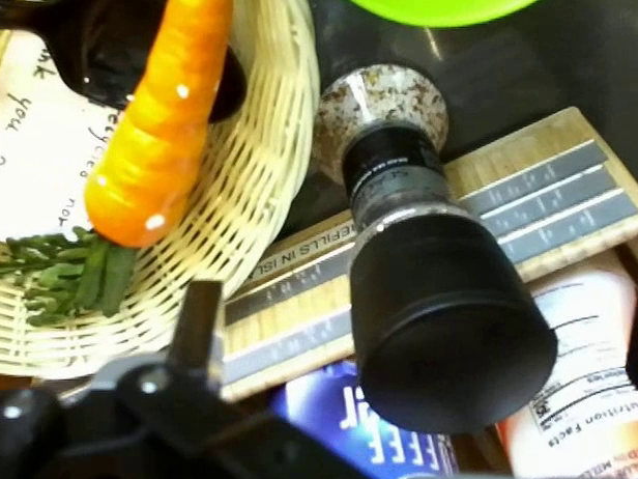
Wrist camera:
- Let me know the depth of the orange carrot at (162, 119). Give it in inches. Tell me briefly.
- Depth: 10.3 in.
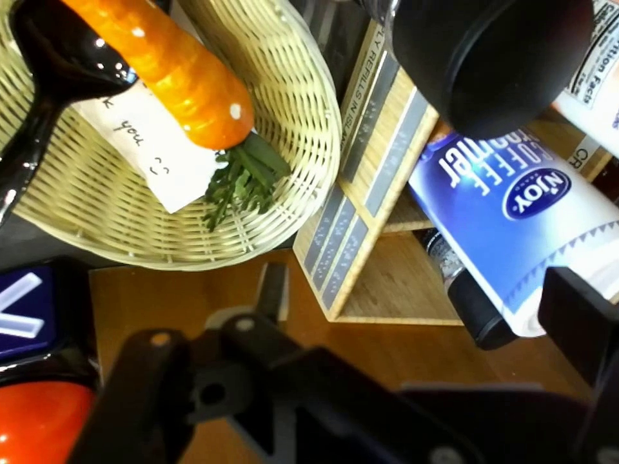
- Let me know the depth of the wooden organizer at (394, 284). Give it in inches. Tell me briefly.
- Depth: 16.2 in.
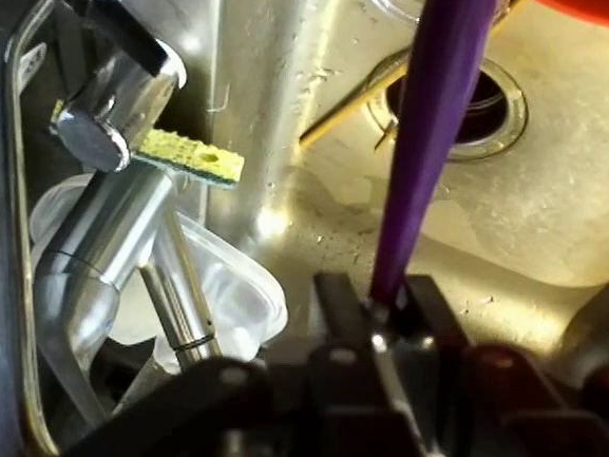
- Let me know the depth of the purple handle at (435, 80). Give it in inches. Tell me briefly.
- Depth: 5.5 in.
